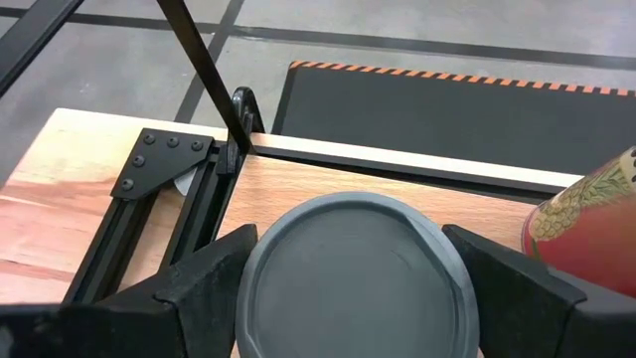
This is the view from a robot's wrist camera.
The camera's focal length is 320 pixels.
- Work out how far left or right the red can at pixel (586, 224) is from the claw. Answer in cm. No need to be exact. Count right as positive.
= 10
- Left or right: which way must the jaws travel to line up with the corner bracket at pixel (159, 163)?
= left
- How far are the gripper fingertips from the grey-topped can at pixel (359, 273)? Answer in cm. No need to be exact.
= 2
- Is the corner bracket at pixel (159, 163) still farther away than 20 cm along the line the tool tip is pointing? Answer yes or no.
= No.
